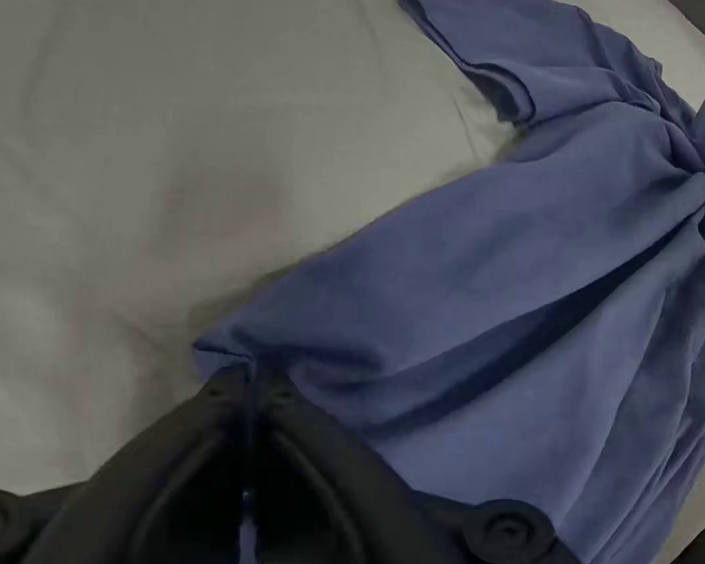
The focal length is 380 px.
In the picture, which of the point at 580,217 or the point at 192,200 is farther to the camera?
the point at 580,217

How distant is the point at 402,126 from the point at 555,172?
0.090 meters

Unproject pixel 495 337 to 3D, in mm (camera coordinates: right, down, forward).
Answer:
(68, 27, 172)

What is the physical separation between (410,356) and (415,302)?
0.021 metres

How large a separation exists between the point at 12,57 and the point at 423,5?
25.3cm

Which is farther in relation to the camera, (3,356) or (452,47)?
(452,47)

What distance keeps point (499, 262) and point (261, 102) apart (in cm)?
12.9

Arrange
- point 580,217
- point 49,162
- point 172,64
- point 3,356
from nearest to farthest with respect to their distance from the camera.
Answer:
point 3,356, point 49,162, point 172,64, point 580,217

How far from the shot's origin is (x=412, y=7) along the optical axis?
19.6 cm

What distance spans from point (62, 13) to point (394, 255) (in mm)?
232

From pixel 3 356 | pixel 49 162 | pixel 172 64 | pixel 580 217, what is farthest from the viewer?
pixel 580 217

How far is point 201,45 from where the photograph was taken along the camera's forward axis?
148 millimetres

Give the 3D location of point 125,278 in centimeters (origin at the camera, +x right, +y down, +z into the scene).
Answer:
(-7.8, 0.1, 11.4)

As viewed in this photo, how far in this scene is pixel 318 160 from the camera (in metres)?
0.148

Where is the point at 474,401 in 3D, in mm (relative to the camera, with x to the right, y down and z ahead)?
(56, 54, 163)

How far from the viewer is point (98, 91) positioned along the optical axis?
0.127 metres

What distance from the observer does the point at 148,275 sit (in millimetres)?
117

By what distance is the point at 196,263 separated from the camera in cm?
12.3

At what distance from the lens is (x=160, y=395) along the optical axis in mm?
111

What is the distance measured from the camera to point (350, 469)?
0.231 feet

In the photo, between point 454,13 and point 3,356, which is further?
point 454,13

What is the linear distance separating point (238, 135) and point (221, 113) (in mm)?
14

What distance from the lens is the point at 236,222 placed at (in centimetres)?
13.1
